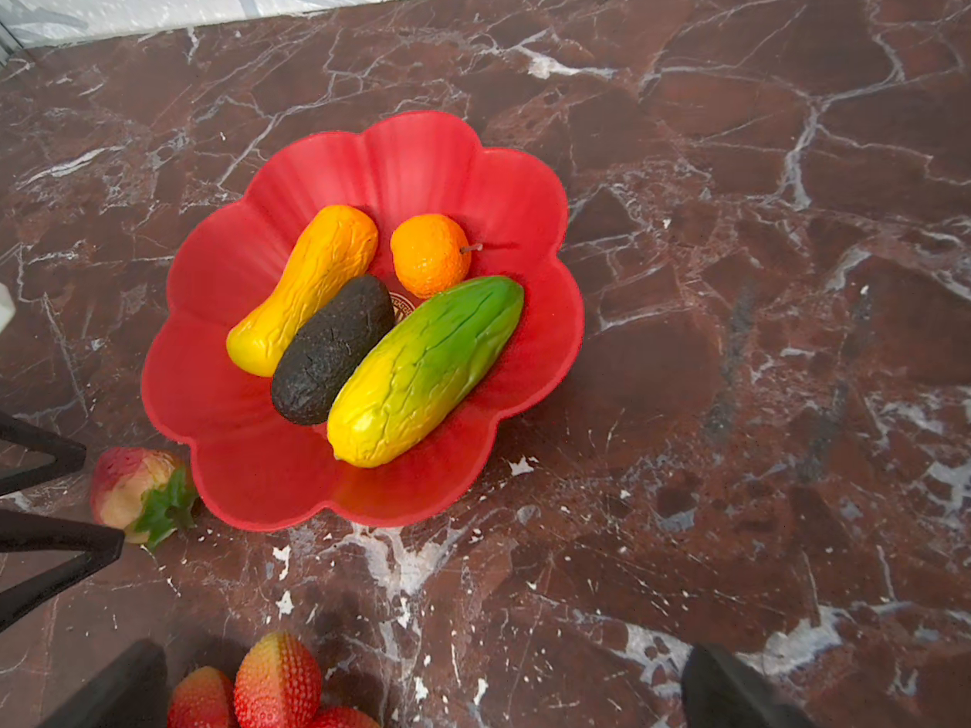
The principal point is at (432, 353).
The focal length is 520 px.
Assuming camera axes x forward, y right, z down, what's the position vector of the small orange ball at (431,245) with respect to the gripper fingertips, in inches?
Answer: (8.0, 0.3, -4.5)
